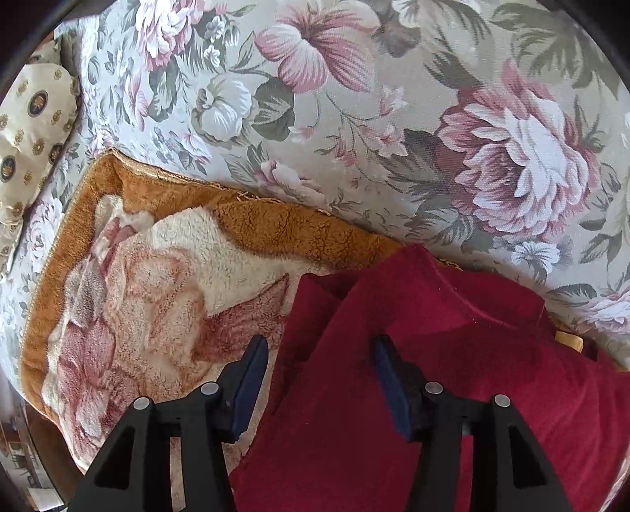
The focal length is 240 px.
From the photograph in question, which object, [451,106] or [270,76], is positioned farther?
[270,76]

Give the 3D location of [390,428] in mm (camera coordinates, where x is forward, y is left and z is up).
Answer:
(98, -35, -72)

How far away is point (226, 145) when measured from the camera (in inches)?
6.24

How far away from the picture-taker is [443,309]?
11.7 centimetres

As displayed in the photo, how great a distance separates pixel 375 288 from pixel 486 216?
2.97 inches

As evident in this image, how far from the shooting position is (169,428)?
0.198 ft

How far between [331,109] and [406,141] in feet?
0.137

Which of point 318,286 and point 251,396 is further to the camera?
point 318,286

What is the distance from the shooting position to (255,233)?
0.533 ft

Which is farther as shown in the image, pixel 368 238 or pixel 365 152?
pixel 368 238

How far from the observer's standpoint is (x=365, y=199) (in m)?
0.148

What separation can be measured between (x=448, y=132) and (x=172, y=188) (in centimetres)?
25.7

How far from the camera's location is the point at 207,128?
150mm

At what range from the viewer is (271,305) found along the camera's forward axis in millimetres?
151

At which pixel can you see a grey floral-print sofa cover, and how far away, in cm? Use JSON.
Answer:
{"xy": [354, 118], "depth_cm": 10.2}

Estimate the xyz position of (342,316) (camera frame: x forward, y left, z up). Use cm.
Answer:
(11.1, -1.2, -1.7)

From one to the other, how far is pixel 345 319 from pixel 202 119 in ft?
0.586

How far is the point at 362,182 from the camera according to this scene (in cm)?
13.7
